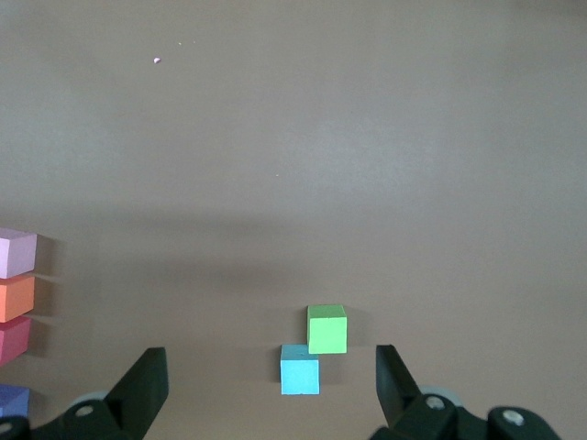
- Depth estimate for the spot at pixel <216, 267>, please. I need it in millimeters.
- 604mm
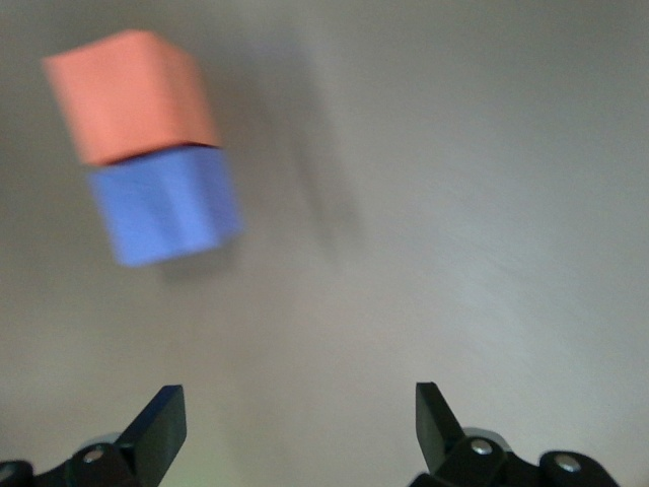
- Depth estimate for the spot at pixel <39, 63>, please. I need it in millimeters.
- 280mm
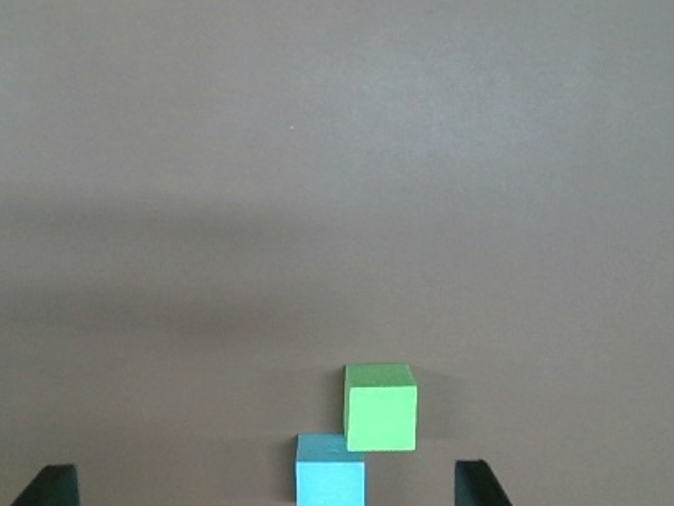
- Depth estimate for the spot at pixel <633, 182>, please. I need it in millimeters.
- 593mm
